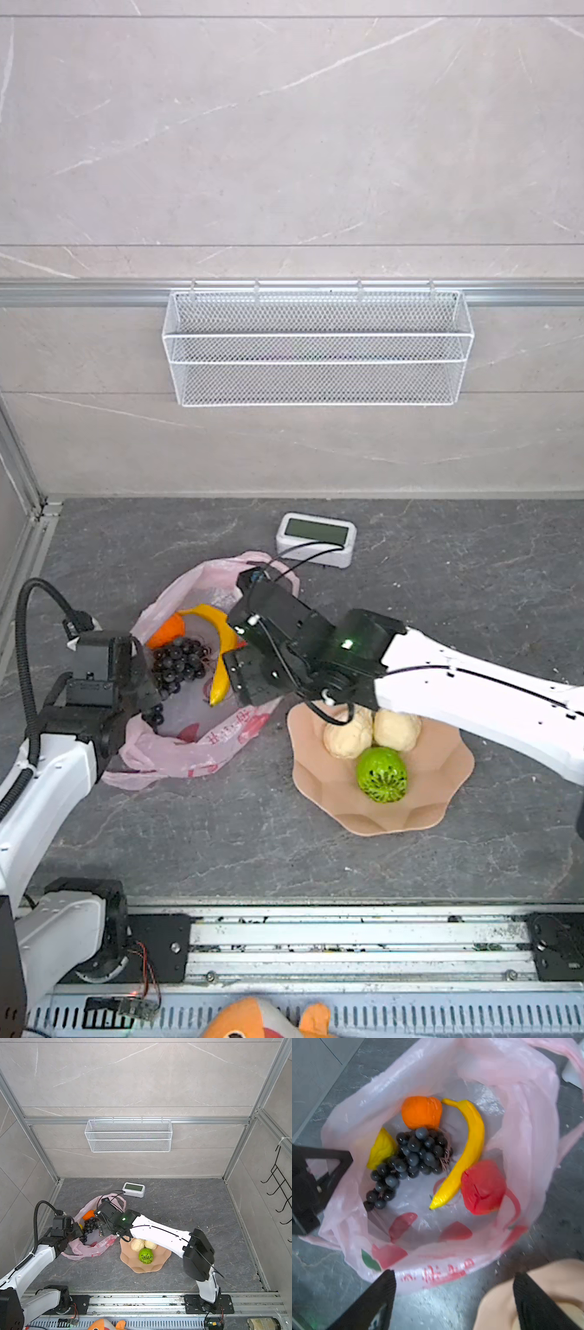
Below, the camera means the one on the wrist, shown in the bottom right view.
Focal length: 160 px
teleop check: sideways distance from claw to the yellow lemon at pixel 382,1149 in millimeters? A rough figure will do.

Left by 113mm.

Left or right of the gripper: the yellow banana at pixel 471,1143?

Right.

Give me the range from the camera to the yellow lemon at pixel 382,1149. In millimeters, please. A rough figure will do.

261mm.

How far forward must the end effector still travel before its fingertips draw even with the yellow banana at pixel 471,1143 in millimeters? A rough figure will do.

198mm.

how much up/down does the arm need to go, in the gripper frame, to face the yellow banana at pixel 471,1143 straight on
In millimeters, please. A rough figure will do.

Up by 23mm.

